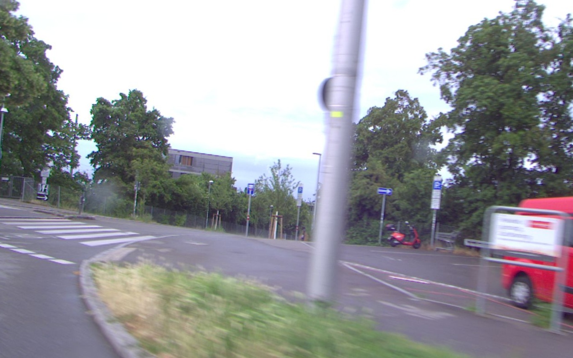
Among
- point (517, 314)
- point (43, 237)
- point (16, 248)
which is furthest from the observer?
point (43, 237)

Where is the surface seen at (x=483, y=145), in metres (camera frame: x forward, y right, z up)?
(21.17, 9.66, 1.64)

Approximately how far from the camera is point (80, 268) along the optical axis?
7.99 m

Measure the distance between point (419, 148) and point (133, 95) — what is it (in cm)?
2941

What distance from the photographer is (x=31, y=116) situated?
35059 mm

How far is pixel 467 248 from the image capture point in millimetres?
20462

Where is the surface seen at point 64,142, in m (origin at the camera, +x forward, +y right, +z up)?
(43.52, -19.58, 3.03)

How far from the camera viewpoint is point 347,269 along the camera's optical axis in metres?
11.2

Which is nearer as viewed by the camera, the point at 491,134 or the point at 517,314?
the point at 517,314

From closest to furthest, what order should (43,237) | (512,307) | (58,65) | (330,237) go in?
(330,237) < (512,307) < (43,237) < (58,65)

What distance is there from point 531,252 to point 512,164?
55.1ft

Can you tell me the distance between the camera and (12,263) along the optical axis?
7.96m

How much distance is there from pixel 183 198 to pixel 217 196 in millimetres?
3478

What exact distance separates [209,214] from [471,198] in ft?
141

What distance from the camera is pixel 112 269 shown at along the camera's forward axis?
288 inches

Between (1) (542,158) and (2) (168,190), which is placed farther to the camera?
(2) (168,190)

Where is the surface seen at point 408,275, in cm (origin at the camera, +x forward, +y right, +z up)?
(1244, 350, -266)

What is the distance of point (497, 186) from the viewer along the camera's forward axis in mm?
22555

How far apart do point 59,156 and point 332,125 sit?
151 feet

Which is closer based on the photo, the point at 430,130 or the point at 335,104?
the point at 335,104

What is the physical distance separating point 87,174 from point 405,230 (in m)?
36.2

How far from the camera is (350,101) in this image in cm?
509

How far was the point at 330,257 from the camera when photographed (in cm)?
499
